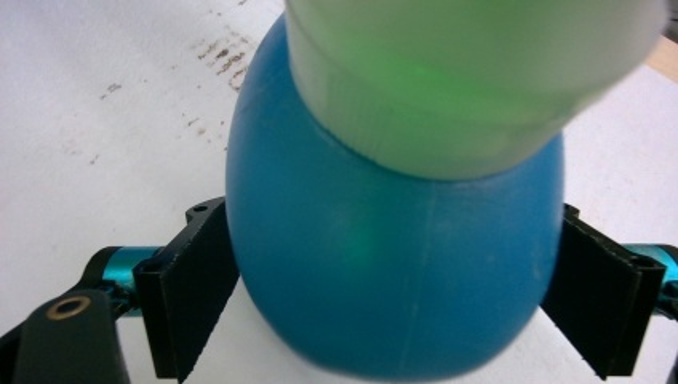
- point x=552, y=356 depth from viewpoint: 194 millimetres
- nearer of point x=197, y=101 and point x=69, y=228: Point x=69, y=228
- point x=99, y=21 distance from lens: 270 millimetres
- measured depth of point x=613, y=324: 68 millimetres
- point x=67, y=133 range from camera: 227 millimetres
- point x=26, y=48 distance from viewpoint: 253 millimetres
